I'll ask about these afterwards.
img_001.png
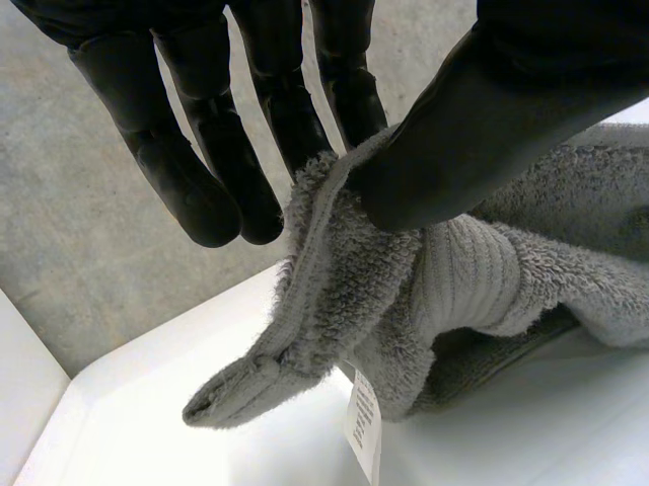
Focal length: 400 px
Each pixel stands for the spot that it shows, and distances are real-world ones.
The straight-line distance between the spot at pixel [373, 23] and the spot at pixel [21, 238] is 64.3 centimeters.
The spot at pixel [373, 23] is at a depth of 67.2 centimeters.
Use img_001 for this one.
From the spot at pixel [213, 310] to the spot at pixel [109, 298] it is 16.7 centimeters.
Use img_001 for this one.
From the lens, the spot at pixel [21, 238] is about 56.4 centimeters away.
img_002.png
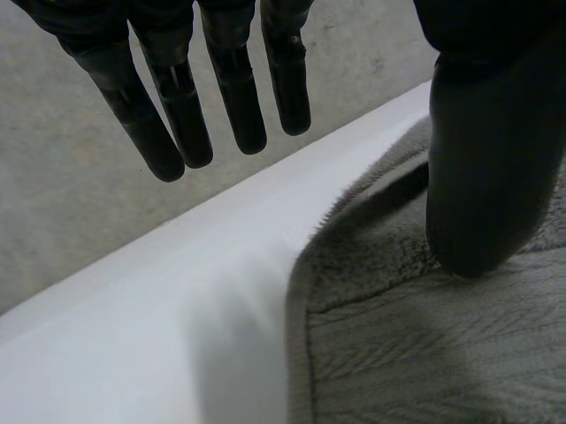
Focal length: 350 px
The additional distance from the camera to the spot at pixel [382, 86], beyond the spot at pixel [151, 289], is 31.3 centimeters.
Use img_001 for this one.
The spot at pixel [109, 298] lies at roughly 61.7 centimeters from the camera.
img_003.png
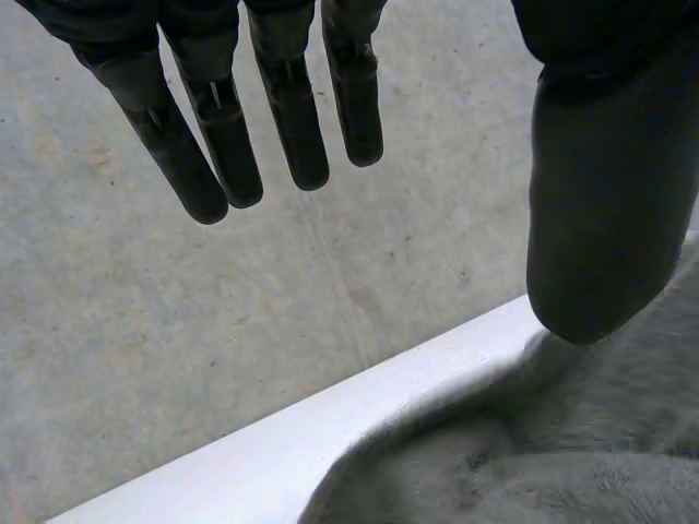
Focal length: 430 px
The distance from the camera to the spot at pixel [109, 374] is 54.8 centimeters.
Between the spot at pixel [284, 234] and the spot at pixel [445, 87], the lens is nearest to the spot at pixel [284, 234].
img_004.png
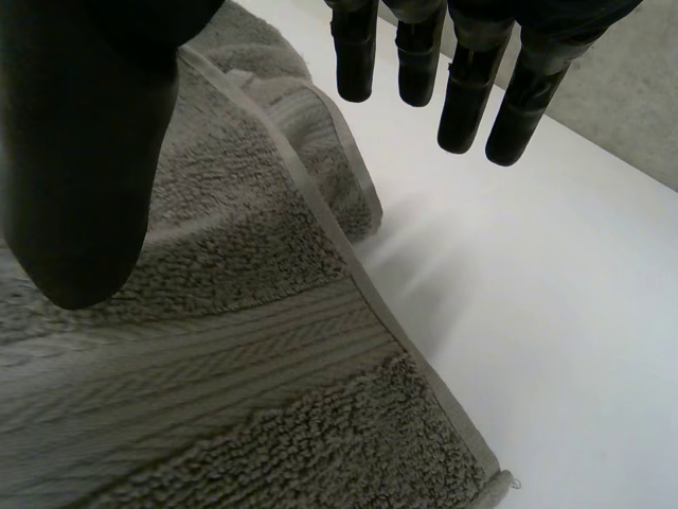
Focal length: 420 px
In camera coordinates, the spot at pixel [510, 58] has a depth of 55.7 centimeters.
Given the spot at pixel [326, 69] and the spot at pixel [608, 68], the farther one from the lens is the spot at pixel [608, 68].
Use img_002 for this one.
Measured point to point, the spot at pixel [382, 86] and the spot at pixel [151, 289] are 55.1 centimeters apart.
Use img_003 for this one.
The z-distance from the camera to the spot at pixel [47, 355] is 52.6 centimeters.
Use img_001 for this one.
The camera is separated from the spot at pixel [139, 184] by 60.1 centimeters.
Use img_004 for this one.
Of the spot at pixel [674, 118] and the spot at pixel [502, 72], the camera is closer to the spot at pixel [674, 118].
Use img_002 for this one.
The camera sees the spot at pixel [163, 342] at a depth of 25.2 centimeters.
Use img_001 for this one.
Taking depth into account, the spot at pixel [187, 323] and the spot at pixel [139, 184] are 22.3 centimeters apart.
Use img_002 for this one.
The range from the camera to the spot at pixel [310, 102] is 61.6 centimeters.
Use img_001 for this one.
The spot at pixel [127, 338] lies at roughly 63.5 centimeters from the camera.
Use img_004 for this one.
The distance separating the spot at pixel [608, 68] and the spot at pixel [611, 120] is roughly 6.2 centimeters.
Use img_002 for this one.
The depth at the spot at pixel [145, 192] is 54.8 centimeters.
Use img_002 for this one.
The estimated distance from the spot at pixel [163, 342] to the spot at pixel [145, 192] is 34.9 centimeters.
